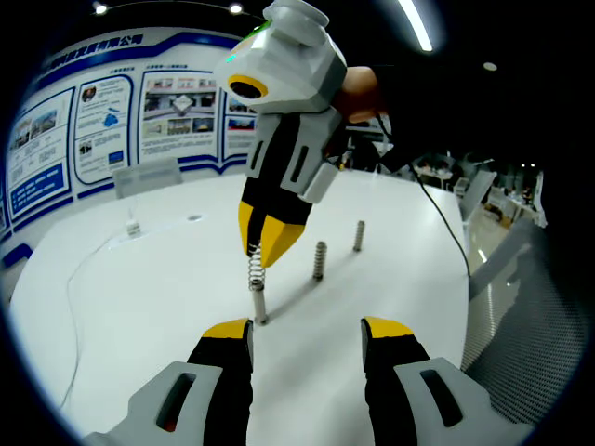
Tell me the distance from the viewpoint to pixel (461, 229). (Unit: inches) 20.1 in
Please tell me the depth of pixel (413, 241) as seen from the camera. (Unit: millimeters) 409 mm
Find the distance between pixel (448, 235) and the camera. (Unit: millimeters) 452 mm
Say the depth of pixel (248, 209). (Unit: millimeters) 156 mm
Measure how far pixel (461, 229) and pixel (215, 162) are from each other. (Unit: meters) 2.311 m
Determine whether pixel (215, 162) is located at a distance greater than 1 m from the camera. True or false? true
